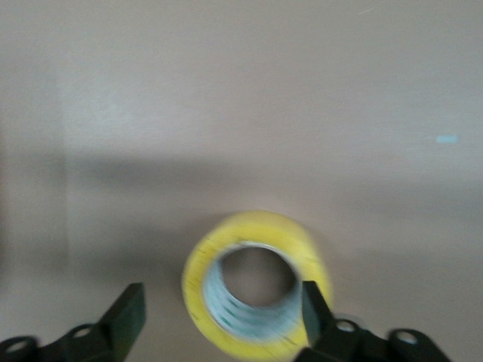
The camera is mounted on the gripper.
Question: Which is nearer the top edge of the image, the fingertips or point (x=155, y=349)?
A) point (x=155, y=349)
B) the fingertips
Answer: B)

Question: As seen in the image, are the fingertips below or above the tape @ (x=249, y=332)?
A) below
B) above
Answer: B)

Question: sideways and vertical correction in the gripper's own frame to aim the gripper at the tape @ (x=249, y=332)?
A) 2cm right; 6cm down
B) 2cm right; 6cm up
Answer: A)

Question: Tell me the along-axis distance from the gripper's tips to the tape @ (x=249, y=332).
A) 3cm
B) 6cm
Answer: B)

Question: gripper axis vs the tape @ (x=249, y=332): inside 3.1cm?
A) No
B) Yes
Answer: A)

